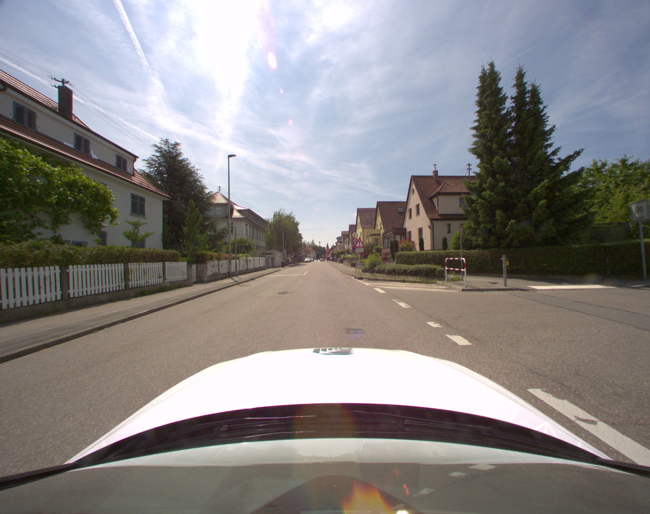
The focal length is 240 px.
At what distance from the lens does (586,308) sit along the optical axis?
6.33 meters

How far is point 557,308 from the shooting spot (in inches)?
250

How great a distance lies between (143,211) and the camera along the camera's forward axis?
18.7 meters

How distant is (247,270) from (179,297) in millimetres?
15229

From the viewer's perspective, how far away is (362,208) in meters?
62.0

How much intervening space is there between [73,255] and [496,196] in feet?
61.2

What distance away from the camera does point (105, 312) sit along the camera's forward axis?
7.13 meters

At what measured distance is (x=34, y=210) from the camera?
31.6ft

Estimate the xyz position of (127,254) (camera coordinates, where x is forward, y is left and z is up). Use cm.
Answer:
(1015, 845, 5)

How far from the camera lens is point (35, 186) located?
975 cm

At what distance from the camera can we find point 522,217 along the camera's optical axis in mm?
13266

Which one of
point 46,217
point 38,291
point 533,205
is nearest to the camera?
point 38,291

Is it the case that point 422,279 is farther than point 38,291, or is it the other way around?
point 422,279

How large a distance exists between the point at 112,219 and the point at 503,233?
71.9 ft

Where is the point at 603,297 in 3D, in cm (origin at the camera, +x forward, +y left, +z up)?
(770, -867, -129)

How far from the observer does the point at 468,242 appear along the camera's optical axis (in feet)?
53.2

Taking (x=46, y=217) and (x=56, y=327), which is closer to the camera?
(x=56, y=327)

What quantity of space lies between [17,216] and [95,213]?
3.19 metres

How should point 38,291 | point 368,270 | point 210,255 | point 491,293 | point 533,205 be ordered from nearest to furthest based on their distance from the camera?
1. point 38,291
2. point 491,293
3. point 533,205
4. point 210,255
5. point 368,270

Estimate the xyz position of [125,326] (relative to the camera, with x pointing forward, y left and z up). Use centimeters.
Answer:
(595, 499, -171)

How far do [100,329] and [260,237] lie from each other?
163 ft

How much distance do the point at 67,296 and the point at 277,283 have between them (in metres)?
8.95

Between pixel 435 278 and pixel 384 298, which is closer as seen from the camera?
pixel 384 298
